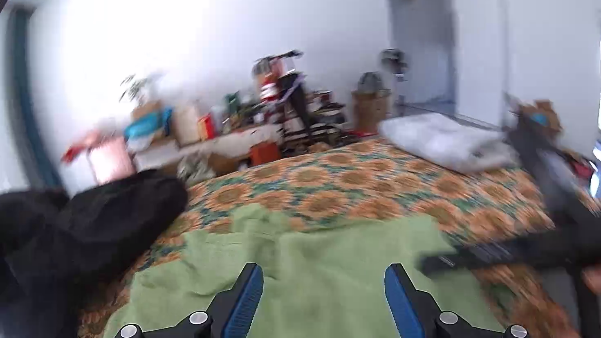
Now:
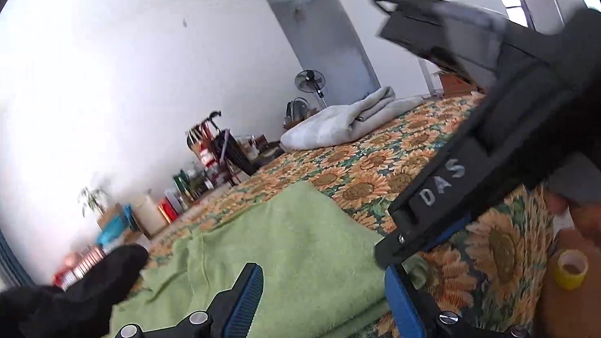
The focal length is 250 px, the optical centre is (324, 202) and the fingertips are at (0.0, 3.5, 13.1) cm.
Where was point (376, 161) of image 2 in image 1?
[495, 223]
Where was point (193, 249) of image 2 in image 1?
[283, 248]
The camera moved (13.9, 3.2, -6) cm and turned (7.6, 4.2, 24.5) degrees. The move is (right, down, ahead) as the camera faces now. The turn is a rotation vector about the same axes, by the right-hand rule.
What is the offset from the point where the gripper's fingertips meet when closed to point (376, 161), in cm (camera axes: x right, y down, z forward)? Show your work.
In image 1: (495, 223)
Lens distortion: too large to triangulate
Estimated depth ≈ 36.9 cm
Right of the camera ≈ 8.0 cm
Down from the camera ≈ -6.3 cm
From the fingertips = (right, down, depth) − fingertips = (8.0, -6.3, 36.9) − (0.0, 3.5, 13.1) = (8.0, -9.8, 23.8) cm
Between the fingers? no
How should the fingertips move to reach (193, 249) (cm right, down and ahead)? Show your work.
In image 1: (283, 248)
Lens distortion: too large to triangulate
Estimated depth ≈ 28.8 cm
Right of the camera ≈ -16.9 cm
Down from the camera ≈ 6.1 cm
From the fingertips = (right, down, depth) − fingertips = (-16.9, 6.1, 28.8) − (0.0, 3.5, 13.1) = (-16.9, 2.6, 15.7) cm
Between the fingers? no
